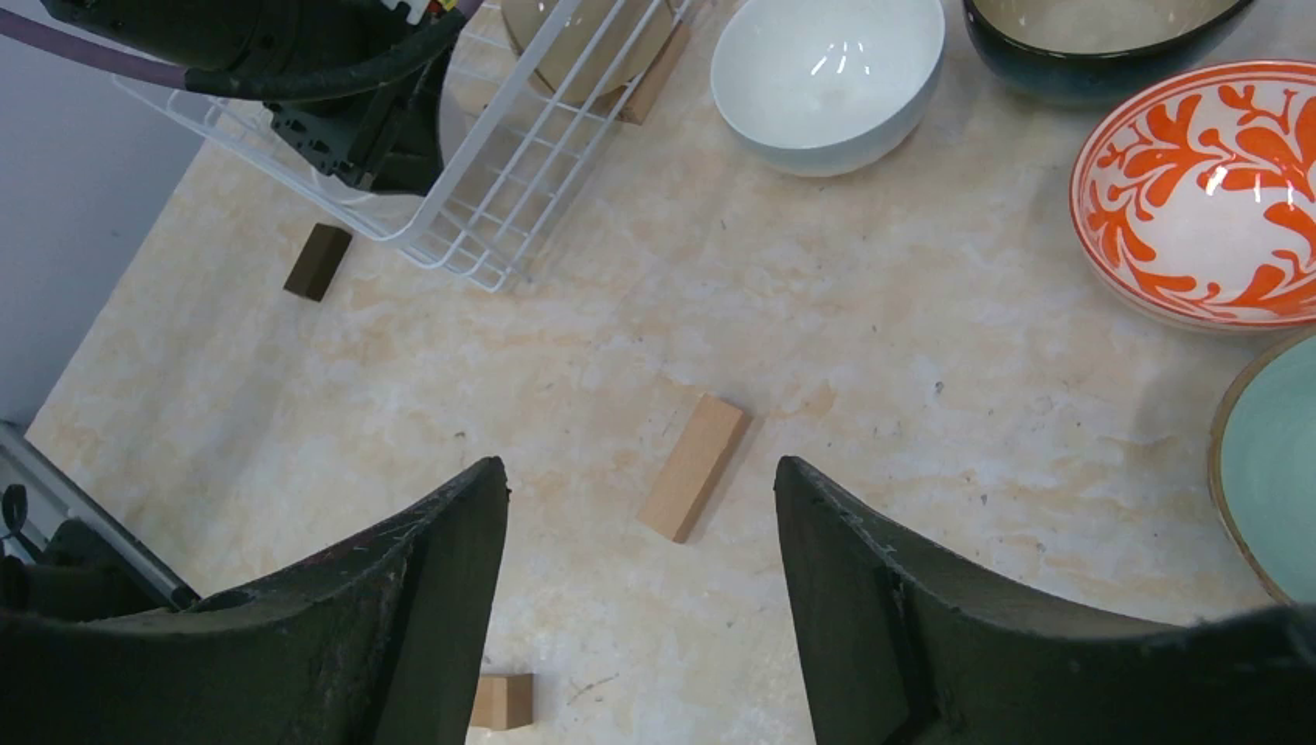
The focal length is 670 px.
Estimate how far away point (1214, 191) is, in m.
0.292
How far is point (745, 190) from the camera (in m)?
0.405
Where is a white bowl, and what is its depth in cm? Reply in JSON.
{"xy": [824, 62], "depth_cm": 37.9}
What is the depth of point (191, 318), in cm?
57.7
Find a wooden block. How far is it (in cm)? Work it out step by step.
Position in the image: (705, 446)
Opposite edges: (658, 533), (728, 403)
Size in pixels = sqrt((728 - 658)^2 + (533 - 403)^2) = 148 px
Actual size ≈ 7.5 cm
Depth = focal length * actual size / size in pixels = 670 * 7.5 / 148 = 34.0 cm
